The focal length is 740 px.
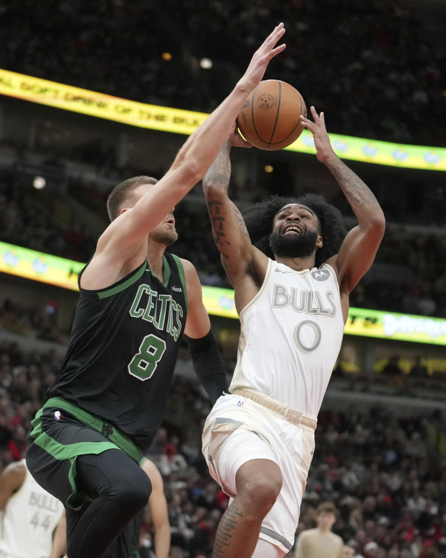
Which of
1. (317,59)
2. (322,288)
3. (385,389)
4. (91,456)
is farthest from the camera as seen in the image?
(317,59)

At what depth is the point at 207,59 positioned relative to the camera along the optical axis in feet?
93.4

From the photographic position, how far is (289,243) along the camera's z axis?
4727mm

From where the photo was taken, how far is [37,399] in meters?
14.7

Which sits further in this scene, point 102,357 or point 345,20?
point 345,20

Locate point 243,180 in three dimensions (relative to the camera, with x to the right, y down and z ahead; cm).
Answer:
(79, -379, 2859)

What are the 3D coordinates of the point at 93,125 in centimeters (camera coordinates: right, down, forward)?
(-473, -559, 2717)

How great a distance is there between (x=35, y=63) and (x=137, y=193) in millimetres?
22919

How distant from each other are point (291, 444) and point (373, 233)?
143cm

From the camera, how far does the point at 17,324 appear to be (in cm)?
2034

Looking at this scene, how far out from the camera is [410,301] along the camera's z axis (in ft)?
81.3

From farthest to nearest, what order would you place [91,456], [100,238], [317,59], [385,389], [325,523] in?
1. [317,59]
2. [385,389]
3. [325,523]
4. [100,238]
5. [91,456]

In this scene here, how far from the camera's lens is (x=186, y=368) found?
2208 centimetres

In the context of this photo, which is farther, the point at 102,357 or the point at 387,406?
the point at 387,406

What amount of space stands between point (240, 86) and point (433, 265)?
77.4 feet

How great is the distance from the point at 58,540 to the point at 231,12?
25831 millimetres

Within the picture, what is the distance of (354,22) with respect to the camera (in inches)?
1171

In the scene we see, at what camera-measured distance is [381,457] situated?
19125 mm

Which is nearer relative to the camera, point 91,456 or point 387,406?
point 91,456

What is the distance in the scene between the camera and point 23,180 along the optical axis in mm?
23141

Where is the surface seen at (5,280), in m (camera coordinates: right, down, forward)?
(-6.99, 0.05, 23.88)

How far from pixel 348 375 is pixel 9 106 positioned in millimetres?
14711

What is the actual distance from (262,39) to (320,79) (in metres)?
2.67
